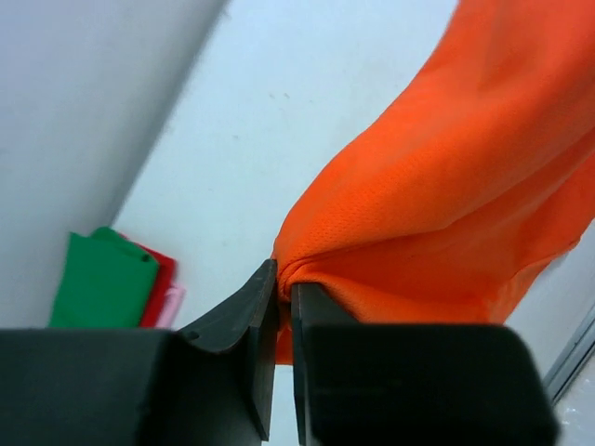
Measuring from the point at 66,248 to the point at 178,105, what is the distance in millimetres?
358

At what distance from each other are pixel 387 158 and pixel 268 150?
1.458 ft

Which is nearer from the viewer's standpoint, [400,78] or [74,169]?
[400,78]

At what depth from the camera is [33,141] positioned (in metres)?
0.559

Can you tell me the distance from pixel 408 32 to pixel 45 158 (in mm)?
589

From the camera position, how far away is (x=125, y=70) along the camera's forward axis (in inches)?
24.30

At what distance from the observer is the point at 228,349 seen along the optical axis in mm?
63

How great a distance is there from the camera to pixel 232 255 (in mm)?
557

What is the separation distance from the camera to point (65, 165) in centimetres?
61.8

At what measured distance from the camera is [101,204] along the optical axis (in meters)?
0.684

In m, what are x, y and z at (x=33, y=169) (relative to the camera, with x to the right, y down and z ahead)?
(-0.430, -0.095, 0.580)

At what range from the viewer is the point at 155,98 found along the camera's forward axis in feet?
2.147

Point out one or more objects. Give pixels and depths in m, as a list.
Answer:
- pink t-shirt (175, 299): 0.588 m

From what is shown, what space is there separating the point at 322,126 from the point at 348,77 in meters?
0.078

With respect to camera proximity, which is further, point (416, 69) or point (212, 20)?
point (212, 20)

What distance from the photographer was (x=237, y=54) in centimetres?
58.8

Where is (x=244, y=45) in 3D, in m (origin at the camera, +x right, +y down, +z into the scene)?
(-0.089, -0.295, 0.584)

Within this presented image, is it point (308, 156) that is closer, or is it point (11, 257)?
point (308, 156)
